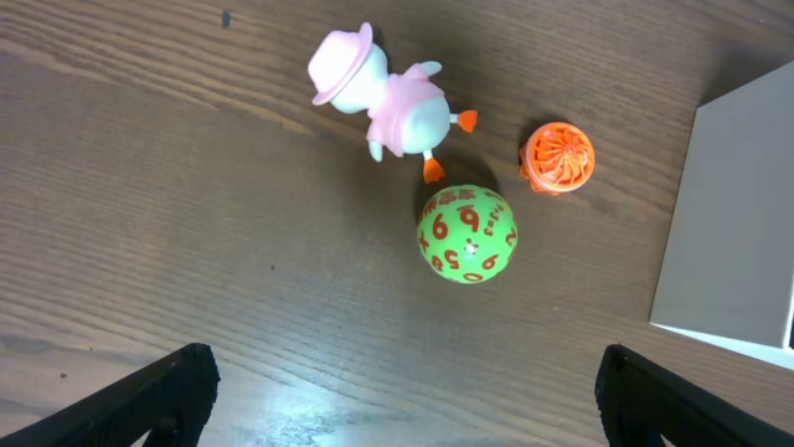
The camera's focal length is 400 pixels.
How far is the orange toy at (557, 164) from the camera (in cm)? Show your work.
Physical size ≈ 5.5 cm
Edge pixels: (557, 122), (557, 194)
Size in pixels = 194 - 122 = 72 px
Distance = focal length · physical size / size in pixels = 400 · 5.5 / 72 = 30.6 cm
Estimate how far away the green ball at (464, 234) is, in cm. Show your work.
Physical size ≈ 6.3 cm
Edge pixels: (417, 234), (516, 234)
Size in pixels = 516 - 417 = 99 px
Distance = focal length · physical size / size in pixels = 400 · 6.3 / 99 = 25.5 cm
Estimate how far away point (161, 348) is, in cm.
28.3
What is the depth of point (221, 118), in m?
0.31
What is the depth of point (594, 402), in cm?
30.0
